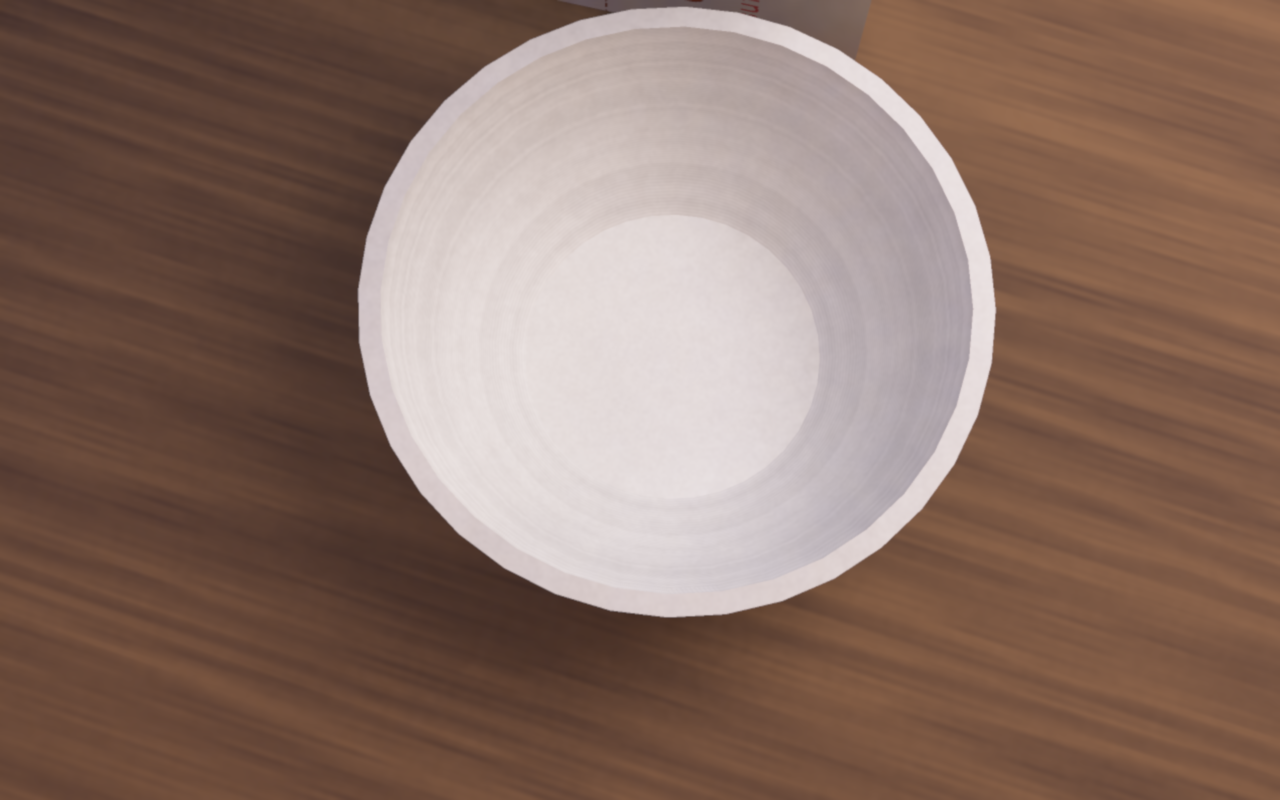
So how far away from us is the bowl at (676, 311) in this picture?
28.7 centimetres
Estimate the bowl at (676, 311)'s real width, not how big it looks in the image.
8.6 centimetres
